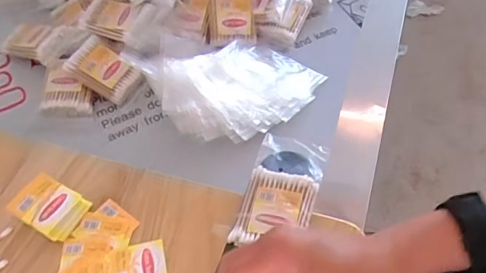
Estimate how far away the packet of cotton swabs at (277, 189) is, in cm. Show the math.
Edges: (288, 138), (250, 242)
True size: about 9.8 cm
Size in pixels = sqrt((288 - 250)^2 + (242 - 138)^2) = 111 px
Focal length: about 450 px
Depth = focal length * true size / size in pixels = 450 * 9.8 / 111 = 39.7 cm
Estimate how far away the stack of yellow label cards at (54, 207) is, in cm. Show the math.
Edges: (22, 188), (77, 225)
True size: about 5.6 cm
Size in pixels = sqrt((77 - 22)^2 + (225 - 188)^2) = 66 px
Depth = focal length * true size / size in pixels = 450 * 5.6 / 66 = 38.2 cm
